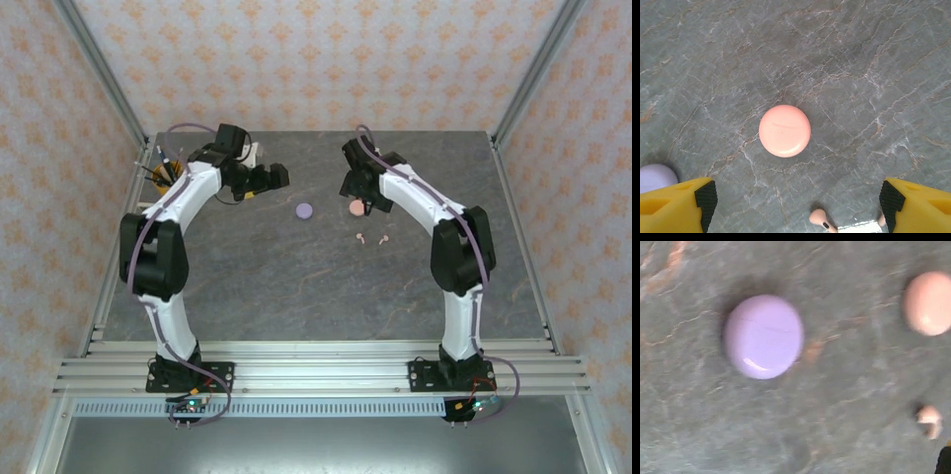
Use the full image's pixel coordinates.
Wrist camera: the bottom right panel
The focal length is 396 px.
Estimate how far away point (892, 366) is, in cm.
30.4
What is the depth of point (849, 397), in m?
0.285
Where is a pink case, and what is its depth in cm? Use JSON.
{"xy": [932, 303], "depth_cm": 29.5}
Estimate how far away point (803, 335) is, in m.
0.262
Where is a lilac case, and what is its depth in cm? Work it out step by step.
Pixel: (764, 337)
Edge pixels: (763, 295), (763, 379)
Apparent size = 379 - 295 = 84 px
Real size: about 4.9 cm
Depth = focal length * real size / apparent size = 396 * 4.9 / 84 = 23.1 cm
